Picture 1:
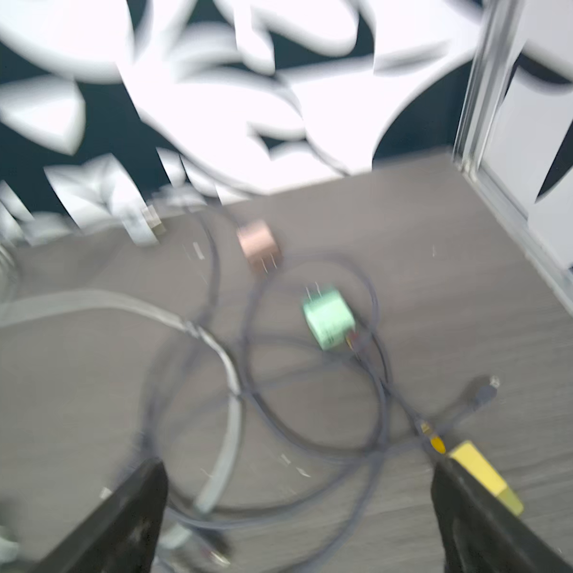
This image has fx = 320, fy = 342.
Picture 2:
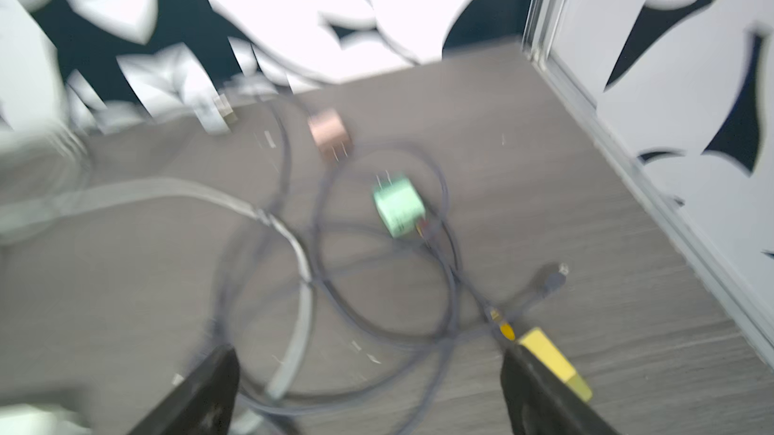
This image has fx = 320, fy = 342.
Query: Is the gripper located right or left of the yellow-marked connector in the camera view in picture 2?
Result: Left
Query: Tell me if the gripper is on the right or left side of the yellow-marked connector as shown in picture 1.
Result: Left
